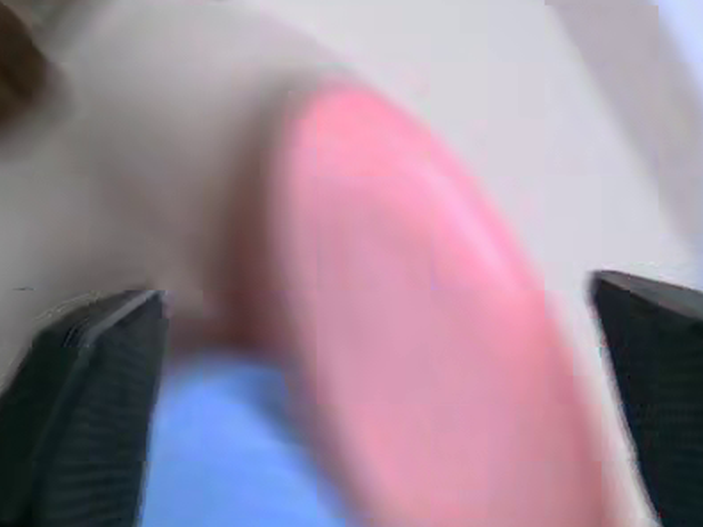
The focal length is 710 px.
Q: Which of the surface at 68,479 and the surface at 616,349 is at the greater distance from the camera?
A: the surface at 616,349
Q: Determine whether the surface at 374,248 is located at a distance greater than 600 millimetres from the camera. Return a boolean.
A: false
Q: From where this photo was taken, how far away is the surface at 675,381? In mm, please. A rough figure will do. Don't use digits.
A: eighty-three millimetres
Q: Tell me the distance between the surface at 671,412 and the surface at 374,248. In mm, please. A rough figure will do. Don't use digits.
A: one hundred eighty-five millimetres
